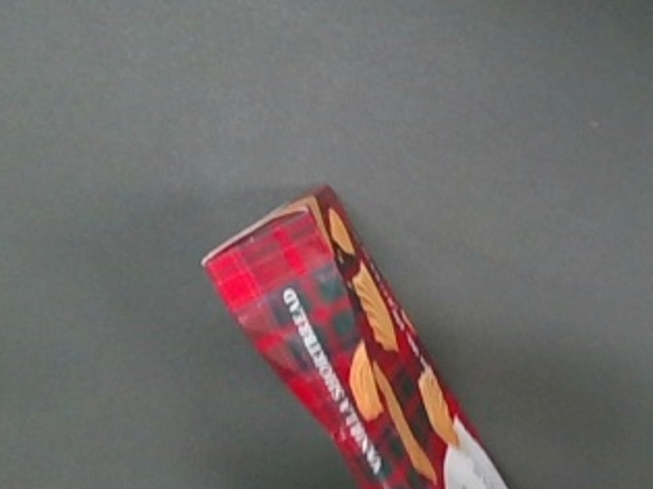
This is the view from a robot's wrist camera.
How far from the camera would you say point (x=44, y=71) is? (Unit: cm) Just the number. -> 37
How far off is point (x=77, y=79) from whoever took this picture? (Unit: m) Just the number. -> 0.37
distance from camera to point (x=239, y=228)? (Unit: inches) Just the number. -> 15
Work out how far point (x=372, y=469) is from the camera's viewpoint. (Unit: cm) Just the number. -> 27
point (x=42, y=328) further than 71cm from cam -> No.
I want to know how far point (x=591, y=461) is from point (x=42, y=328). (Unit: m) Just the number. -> 0.27
